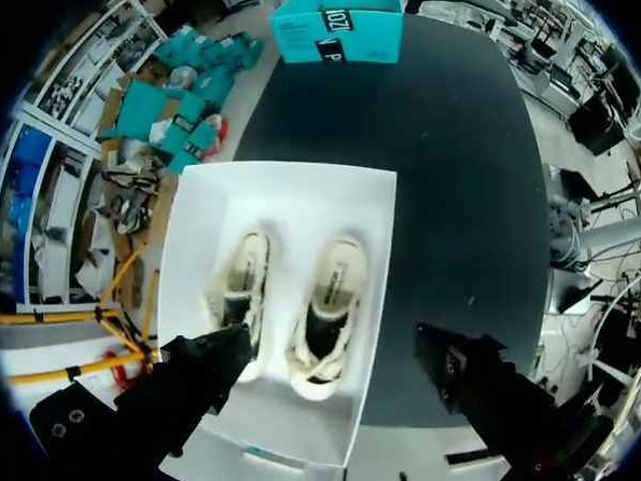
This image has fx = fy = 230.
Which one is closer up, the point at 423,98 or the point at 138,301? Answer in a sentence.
In this photo, of the point at 423,98 and the point at 138,301, the one closer to the camera is the point at 423,98.
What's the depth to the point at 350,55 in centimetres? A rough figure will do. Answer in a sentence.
From the lens, the point at 350,55 is about 41 cm away.
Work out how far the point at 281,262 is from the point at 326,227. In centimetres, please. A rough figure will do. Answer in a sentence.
The segment joining the point at 281,262 and the point at 326,227 has a length of 10 cm.
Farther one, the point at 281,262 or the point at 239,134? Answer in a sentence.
Of the point at 281,262 and the point at 239,134, the one sitting further away is the point at 239,134.
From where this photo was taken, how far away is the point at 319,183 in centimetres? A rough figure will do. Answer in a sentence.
The distance from the camera to the point at 319,183 is 30 cm.
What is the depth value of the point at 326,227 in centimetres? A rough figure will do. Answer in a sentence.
The z-distance from the camera to the point at 326,227 is 37 cm.
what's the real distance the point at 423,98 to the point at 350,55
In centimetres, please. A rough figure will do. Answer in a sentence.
Between the point at 423,98 and the point at 350,55, the distance is 21 cm.
